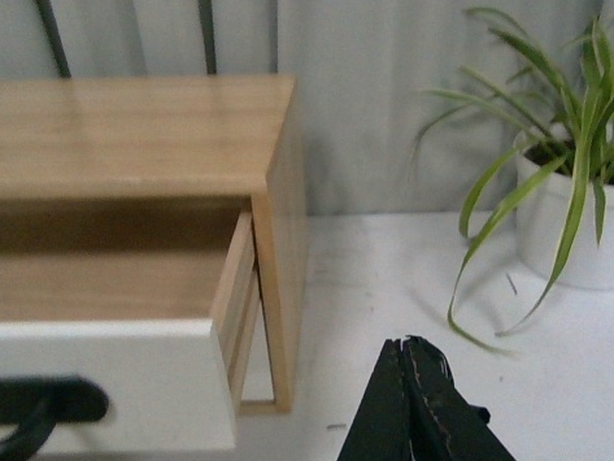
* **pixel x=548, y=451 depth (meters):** 0.377
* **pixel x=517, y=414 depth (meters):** 0.407
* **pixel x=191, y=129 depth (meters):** 0.391
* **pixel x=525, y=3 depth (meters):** 0.540
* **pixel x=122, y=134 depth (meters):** 0.388
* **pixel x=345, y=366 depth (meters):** 0.462
